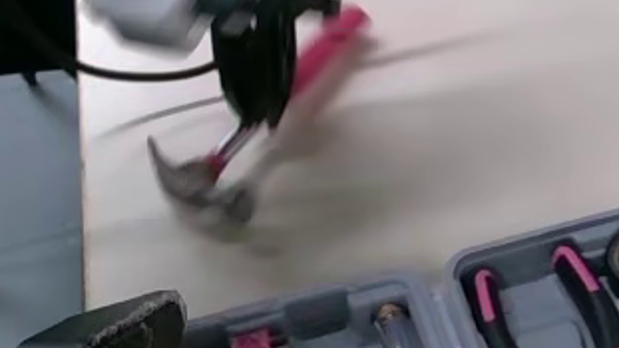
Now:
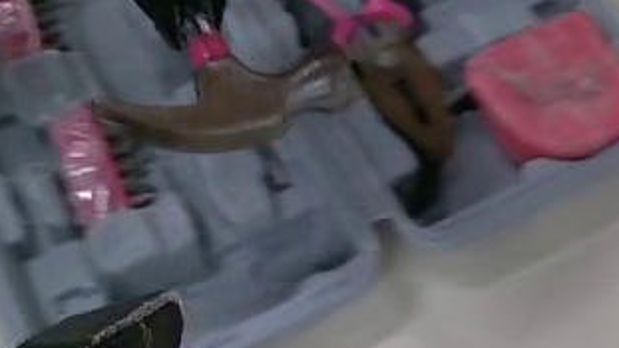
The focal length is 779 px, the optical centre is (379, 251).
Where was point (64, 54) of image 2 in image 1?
out of view
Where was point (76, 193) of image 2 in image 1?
out of view
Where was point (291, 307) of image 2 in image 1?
out of view
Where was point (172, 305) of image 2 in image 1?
on the gripper
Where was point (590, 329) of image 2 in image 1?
out of view
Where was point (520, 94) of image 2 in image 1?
out of view
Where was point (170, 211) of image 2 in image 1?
out of view
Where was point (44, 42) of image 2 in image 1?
out of view
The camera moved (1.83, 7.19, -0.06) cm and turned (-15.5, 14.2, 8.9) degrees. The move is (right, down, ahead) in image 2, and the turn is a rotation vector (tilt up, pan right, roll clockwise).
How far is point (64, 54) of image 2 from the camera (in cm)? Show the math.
Match in image 1: out of view, so can't triangulate
Depth by eye: about 29.4 cm
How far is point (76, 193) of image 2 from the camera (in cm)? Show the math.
Match in image 1: out of view, so can't triangulate
Depth by eye: about 26.9 cm
